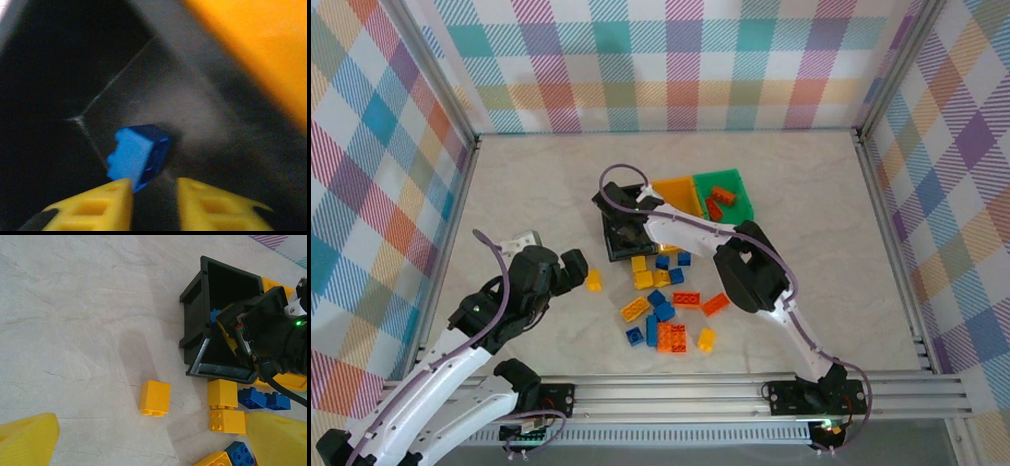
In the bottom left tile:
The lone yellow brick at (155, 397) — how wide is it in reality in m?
0.039 metres
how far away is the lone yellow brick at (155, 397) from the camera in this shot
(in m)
0.243 metres
